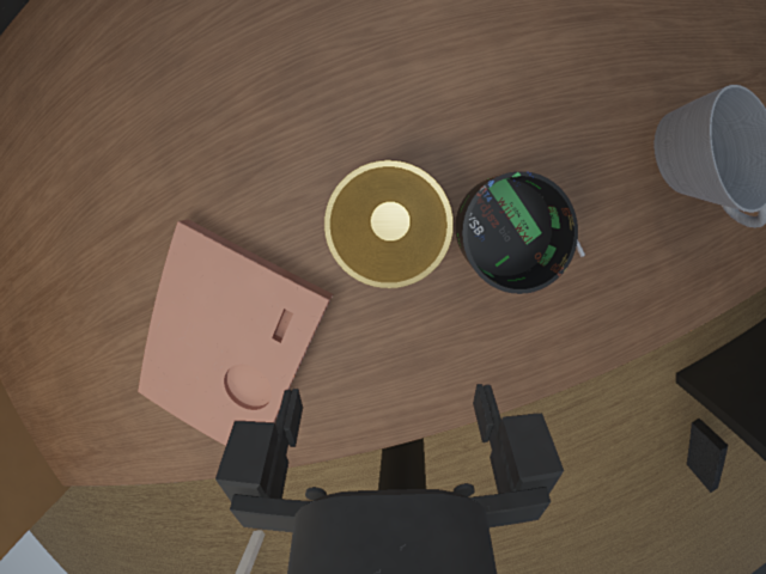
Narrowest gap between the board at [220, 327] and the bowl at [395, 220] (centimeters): 3.6
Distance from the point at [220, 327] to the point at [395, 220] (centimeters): 16.6
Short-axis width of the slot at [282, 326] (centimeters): 0.9
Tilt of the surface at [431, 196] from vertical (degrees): 28
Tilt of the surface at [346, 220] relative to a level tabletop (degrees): 55
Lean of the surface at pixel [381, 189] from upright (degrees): 40
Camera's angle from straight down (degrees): 14
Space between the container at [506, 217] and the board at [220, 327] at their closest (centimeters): 10.4
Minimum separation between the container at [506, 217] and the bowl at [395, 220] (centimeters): 0.6
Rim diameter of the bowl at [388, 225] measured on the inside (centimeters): 7.7
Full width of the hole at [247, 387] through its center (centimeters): 4.6
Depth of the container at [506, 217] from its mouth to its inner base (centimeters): 3.9
